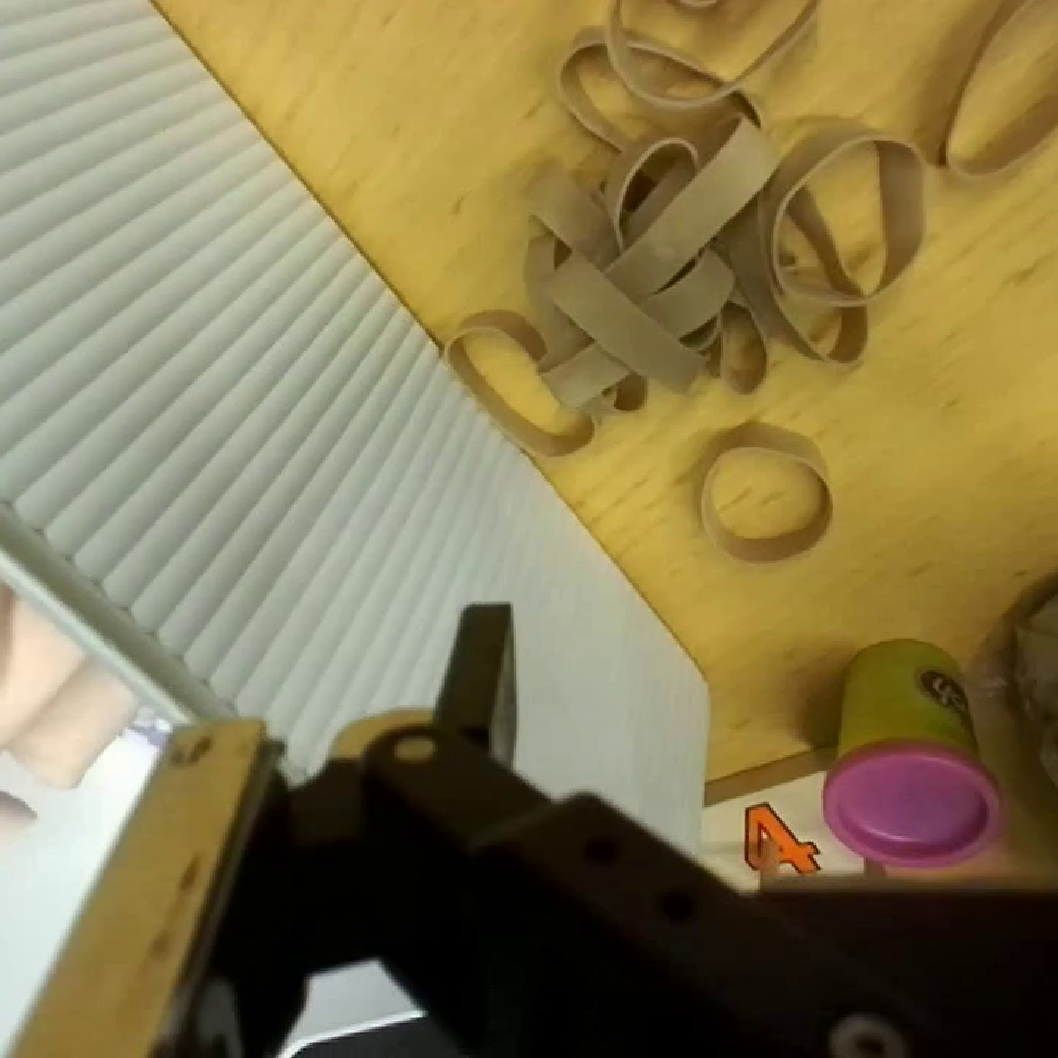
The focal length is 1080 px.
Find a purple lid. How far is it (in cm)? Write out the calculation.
Pixel: (913, 803)
Edges: (823, 804), (999, 804)
Size in pixels = 999 − 823 = 176 px
True size ≈ 5.1 cm
Distance = focal length × true size / size in pixels = 1080 × 5.1 / 176 = 31.3 cm
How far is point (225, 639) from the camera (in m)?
0.203
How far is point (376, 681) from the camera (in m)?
0.233
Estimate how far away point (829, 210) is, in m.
0.270
